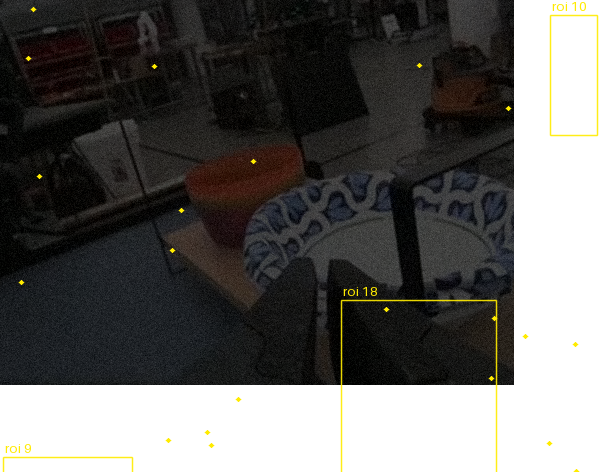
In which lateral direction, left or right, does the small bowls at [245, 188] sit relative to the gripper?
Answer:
left
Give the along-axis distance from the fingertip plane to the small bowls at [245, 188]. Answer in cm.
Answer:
36.1 centimeters
